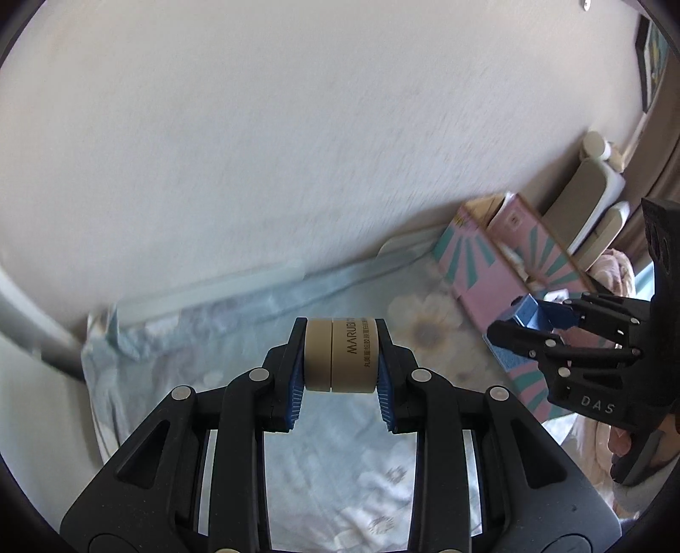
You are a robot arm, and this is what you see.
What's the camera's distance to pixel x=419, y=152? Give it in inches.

Roughly 8.1 inches

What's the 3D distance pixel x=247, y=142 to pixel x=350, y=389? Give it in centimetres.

Roughly 16.7 centimetres

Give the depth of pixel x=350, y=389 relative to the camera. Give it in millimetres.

Roughly 101 millimetres

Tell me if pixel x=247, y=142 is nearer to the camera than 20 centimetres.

Yes

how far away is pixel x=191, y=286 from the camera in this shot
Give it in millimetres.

Roughly 254 millimetres

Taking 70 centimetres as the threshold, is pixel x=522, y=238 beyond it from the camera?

No

